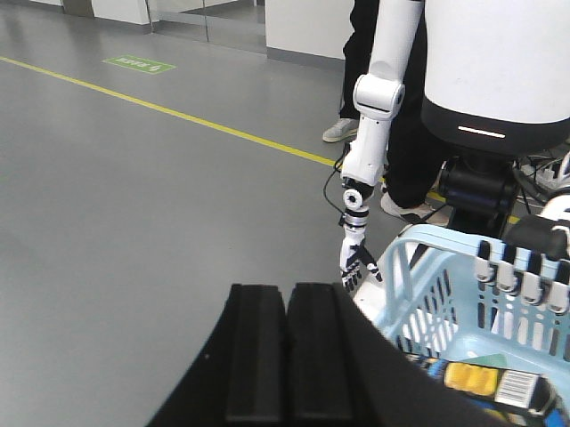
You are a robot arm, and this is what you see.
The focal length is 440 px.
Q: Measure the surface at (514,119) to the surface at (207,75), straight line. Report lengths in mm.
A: 3245
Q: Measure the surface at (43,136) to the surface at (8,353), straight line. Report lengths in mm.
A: 1683
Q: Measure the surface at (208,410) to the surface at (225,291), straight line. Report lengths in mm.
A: 1521
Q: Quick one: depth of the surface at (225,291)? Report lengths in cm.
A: 155.1
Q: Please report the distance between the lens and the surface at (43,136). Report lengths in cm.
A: 264.2
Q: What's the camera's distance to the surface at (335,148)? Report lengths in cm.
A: 245.6
